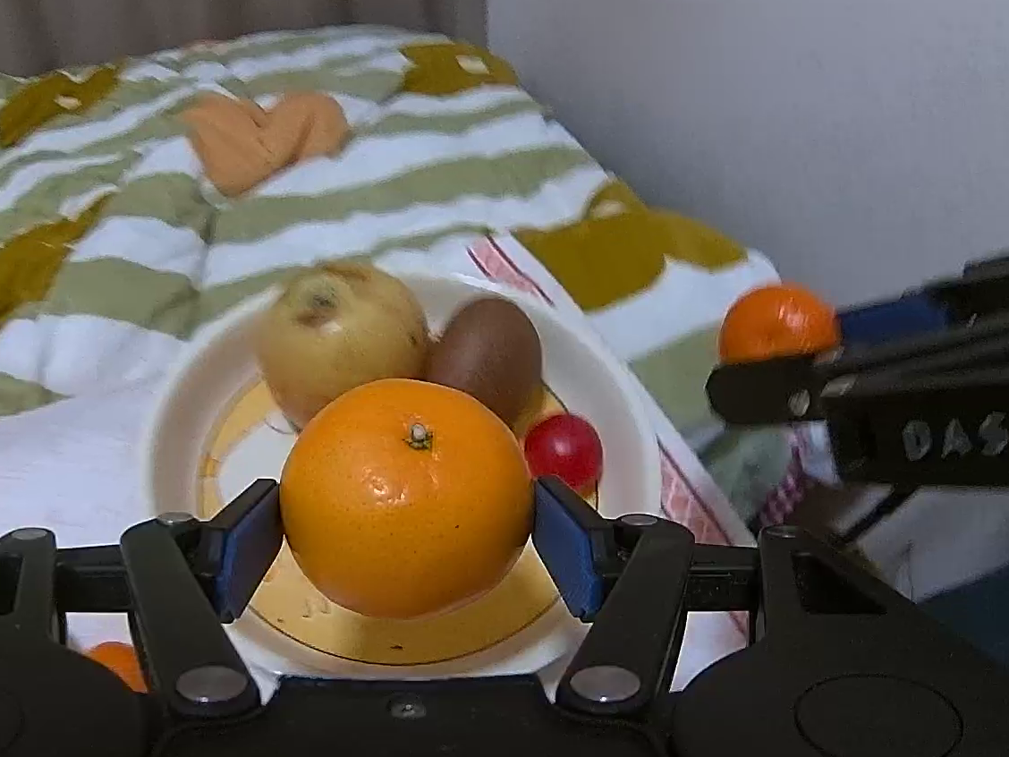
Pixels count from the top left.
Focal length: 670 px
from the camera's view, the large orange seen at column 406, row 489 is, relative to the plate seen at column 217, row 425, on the right.
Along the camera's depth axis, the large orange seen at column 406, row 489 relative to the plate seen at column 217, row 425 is closer.
